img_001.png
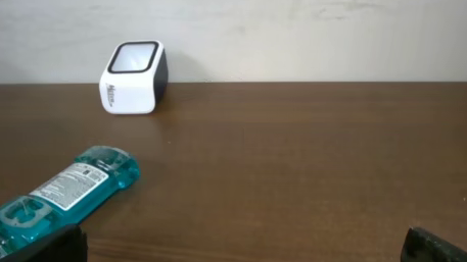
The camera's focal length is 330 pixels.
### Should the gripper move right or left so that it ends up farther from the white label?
right

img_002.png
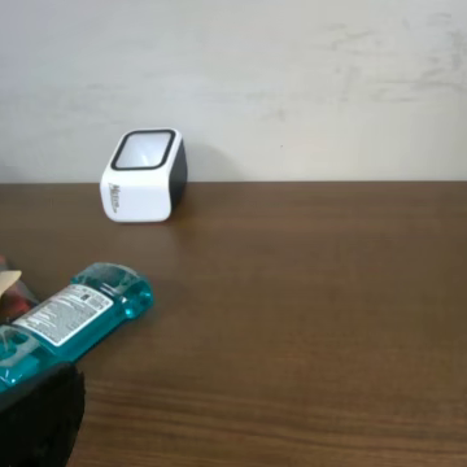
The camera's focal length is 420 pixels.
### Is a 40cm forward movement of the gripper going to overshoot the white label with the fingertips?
yes

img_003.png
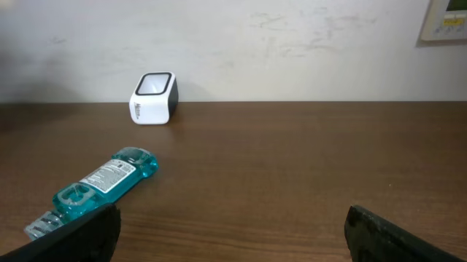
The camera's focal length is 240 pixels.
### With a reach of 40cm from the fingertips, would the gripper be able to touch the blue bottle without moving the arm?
yes

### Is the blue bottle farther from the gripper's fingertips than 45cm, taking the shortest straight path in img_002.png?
no

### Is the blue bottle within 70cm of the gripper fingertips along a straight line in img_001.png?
yes

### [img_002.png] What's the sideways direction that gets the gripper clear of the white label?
right

